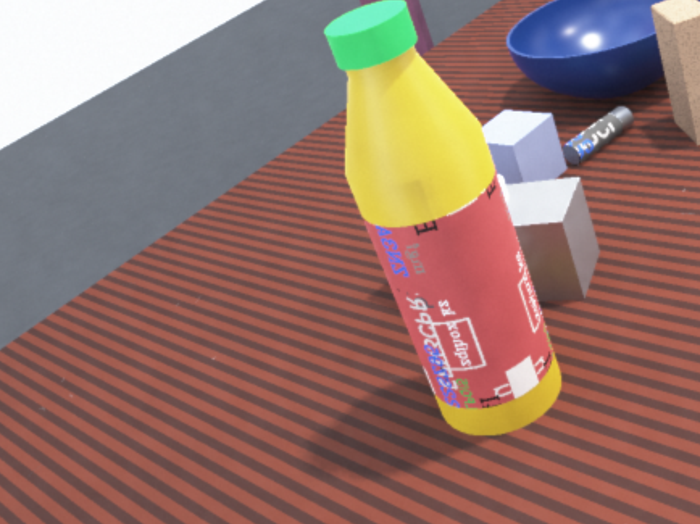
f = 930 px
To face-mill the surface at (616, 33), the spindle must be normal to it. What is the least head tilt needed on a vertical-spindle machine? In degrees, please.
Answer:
42
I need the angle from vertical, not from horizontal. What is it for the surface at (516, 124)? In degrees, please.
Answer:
90
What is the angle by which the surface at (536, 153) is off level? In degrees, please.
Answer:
90
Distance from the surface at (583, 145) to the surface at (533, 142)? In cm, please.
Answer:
3.7
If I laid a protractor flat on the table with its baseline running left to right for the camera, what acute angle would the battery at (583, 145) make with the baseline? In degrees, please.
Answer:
35
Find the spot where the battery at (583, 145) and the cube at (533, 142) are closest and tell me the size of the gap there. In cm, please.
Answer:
0.5
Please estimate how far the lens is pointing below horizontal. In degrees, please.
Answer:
28
